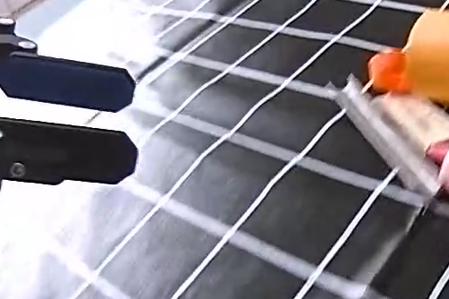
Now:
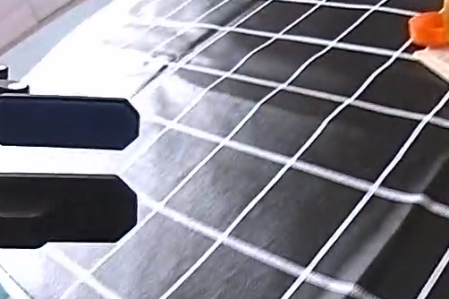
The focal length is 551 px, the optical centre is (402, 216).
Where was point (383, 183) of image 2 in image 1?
[326, 269]
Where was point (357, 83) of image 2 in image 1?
[308, 135]
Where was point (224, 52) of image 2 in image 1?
[173, 86]
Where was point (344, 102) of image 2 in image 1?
[292, 160]
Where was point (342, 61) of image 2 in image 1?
[295, 104]
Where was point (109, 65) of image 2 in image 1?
hidden
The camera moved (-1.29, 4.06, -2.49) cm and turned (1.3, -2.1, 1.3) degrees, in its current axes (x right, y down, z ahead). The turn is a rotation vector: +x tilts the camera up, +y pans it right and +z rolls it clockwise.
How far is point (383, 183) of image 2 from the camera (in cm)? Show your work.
Match in image 1: (326, 269)
Lens distortion: small
Corrected for the turn = (326, 269) rotated by (-1.3, 2.1, -1.3) degrees = (348, 283)
Shift in y = 283 − 183 = 100 px
Pixels from centre = 283 − 216 = 67 px
Depth = (focal length × move down − pixels from centre × move ahead) / shift = (551 × 4.06 − 67 × (-2.49)) / 100 = (2237.06 − (-166.83)) / 100 = 2403.89 / 100 = 24.0 cm
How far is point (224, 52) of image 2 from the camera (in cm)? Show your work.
Match in image 1: (173, 86)
Lens distortion: too large to triangulate
Depth ≈ 35.1 cm
